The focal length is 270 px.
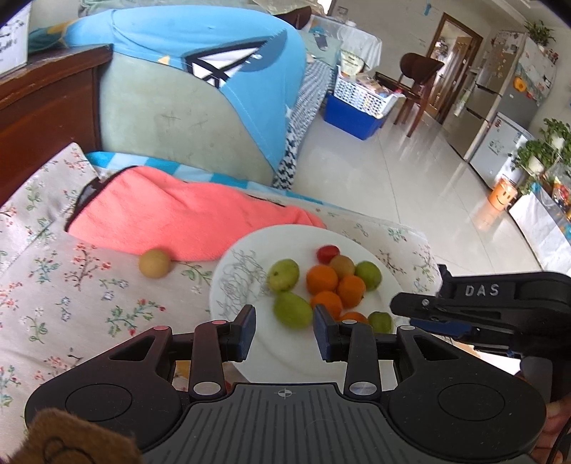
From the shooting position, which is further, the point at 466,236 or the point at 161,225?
the point at 466,236

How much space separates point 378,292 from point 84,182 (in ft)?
1.32

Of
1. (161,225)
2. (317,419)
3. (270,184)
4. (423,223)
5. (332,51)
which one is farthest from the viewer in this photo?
(332,51)

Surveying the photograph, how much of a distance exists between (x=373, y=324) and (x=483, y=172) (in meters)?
2.73

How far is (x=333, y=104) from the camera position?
1523 millimetres

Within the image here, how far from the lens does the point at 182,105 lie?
12.38 inches

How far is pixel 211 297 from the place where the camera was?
0.21 meters

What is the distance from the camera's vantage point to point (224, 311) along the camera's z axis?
20.8 cm

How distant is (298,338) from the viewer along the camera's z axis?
221mm

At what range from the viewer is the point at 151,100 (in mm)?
310

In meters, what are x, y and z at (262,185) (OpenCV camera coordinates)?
(-0.036, -0.091, 0.386)

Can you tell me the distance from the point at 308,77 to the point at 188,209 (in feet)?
3.17

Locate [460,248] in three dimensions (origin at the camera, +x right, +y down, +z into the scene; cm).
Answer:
(81.5, 0.6, 106.0)

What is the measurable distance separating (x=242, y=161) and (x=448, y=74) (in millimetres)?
5014

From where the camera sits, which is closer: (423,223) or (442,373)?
(442,373)

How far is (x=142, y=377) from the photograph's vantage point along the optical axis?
6.1 centimetres

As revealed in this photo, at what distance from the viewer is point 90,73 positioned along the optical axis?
250 millimetres

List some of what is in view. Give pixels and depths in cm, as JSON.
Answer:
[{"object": "blue pillow", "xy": [200, 46], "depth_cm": 25.3}, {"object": "yellowish fruit", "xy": [154, 263], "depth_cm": 21.8}, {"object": "white plate", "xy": [246, 250], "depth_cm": 26.1}, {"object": "green fruit", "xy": [293, 309], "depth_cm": 21.0}, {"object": "pink towel", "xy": [178, 214], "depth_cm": 25.7}]
